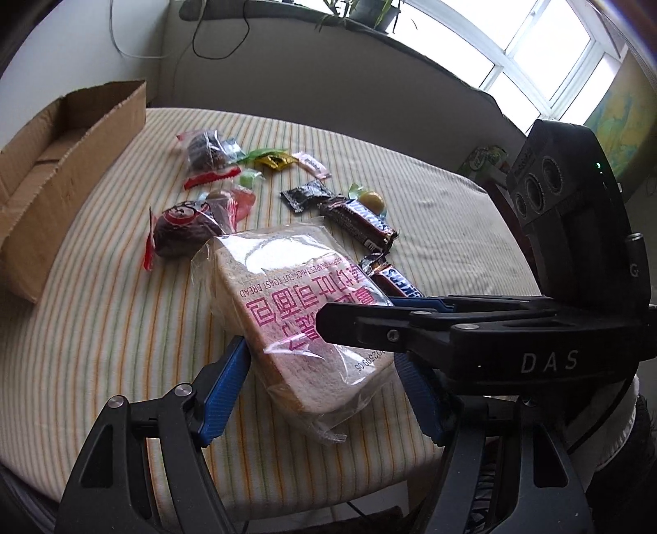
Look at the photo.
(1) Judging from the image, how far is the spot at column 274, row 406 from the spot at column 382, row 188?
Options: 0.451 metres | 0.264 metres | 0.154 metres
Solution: 0.264 metres
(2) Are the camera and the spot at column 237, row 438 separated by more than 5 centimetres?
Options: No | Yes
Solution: Yes
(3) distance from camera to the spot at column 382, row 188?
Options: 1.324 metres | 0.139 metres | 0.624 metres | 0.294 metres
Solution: 0.294 metres
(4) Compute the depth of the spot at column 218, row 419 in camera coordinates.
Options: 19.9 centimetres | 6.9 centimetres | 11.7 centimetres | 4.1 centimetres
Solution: 6.9 centimetres
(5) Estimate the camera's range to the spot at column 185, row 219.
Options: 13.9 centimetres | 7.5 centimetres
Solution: 13.9 centimetres
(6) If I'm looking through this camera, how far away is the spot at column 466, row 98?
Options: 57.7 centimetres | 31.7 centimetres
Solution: 57.7 centimetres
